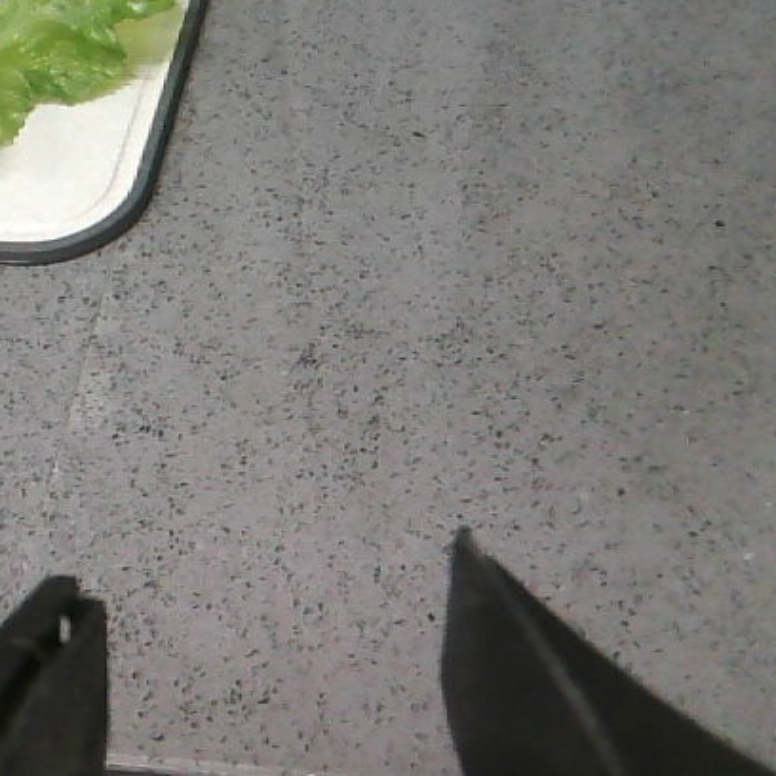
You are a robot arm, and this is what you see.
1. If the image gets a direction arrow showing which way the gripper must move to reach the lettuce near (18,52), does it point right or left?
Left.
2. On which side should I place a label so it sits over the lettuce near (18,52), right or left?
Left.
